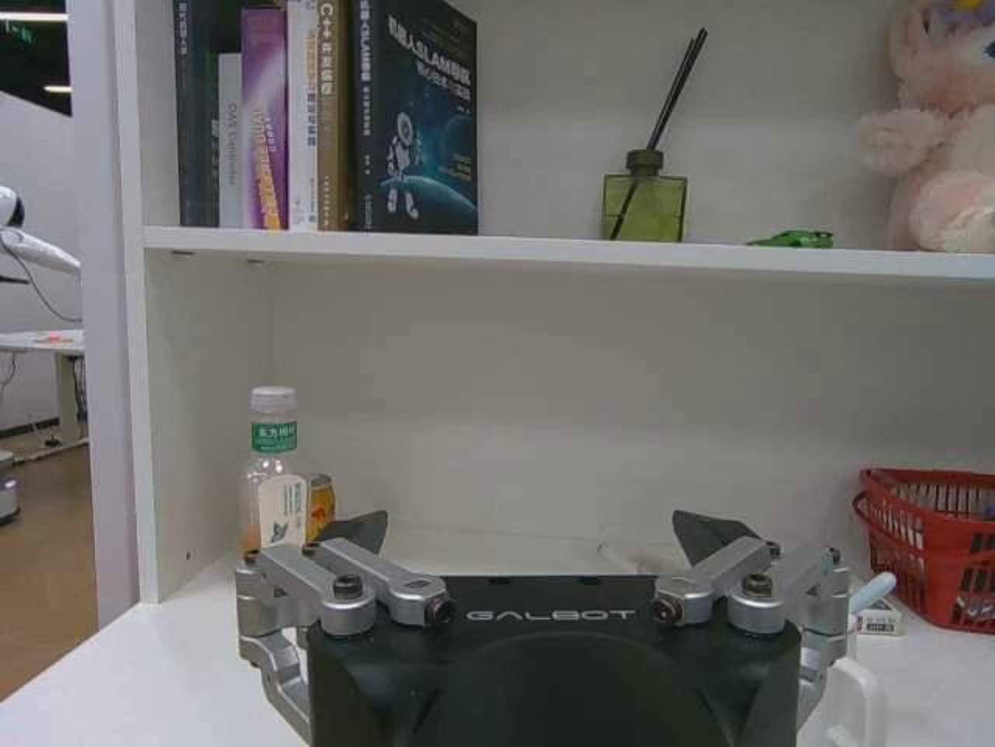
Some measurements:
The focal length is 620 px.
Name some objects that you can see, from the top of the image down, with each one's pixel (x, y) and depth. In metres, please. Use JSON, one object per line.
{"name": "white book", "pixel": [308, 59], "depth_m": 0.540}
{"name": "dark blue book", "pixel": [415, 63], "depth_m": 0.598}
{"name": "white book", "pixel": [229, 64], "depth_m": 0.572}
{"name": "brown book", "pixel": [333, 87], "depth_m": 0.531}
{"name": "dark blue book", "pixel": [196, 91], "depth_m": 0.562}
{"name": "purple book", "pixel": [263, 126], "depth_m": 0.567}
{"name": "pink plush toy", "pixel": [939, 143], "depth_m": 0.582}
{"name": "green glass diffuser bottle", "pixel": [642, 204], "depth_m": 0.671}
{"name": "green toy car", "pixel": [789, 238], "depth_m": 0.554}
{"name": "clear plastic bottle", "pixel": [274, 492], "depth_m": 0.558}
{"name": "orange can", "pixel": [322, 497], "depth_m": 0.653}
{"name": "red plastic basket", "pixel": [935, 531], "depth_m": 0.569}
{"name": "small white box", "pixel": [880, 618], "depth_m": 0.566}

